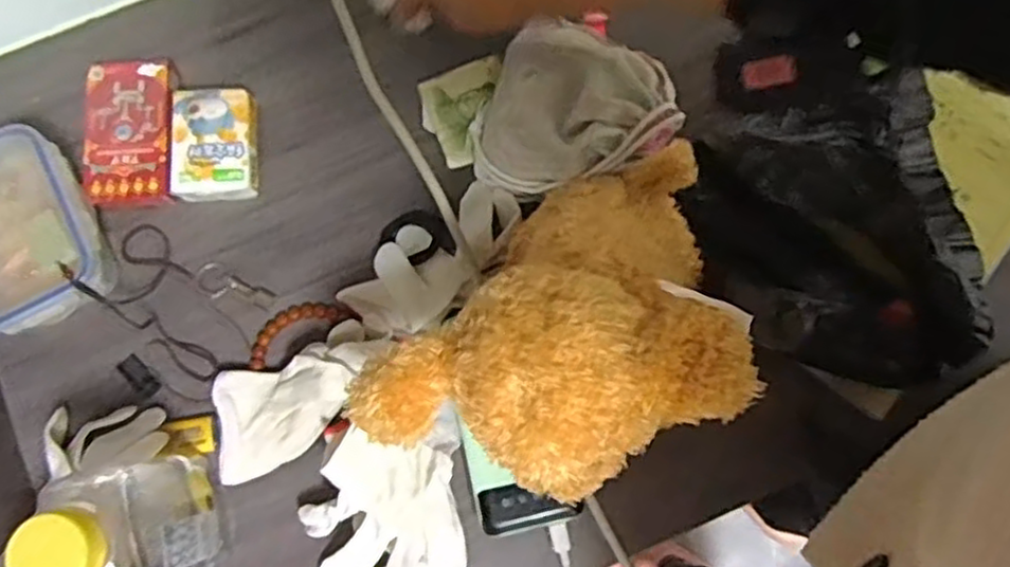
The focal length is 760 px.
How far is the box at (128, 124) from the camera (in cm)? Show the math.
Edges: (130, 60), (125, 205)
Physical size ≈ 10.4 cm
Apparent size = √((130 - 125)² + (205 - 60)²) = 145 px
Distance from the camera = focal length · physical size / apparent size = 760 · 10.4 / 145 = 54.5 cm
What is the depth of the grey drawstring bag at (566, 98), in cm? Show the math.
Edges: (482, 113), (684, 114)
Physical size ≈ 13.5 cm
Apparent size = √((684 - 482)² + (114 - 113)²) = 202 px
Distance from the camera = focal length · physical size / apparent size = 760 · 13.5 / 202 = 50.8 cm
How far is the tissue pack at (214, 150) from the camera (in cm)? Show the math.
Edges: (214, 87), (214, 200)
Physical size ≈ 8.0 cm
Apparent size = 200 - 87 = 113 px
Distance from the camera = focal length · physical size / apparent size = 760 · 8.0 / 113 = 53.8 cm
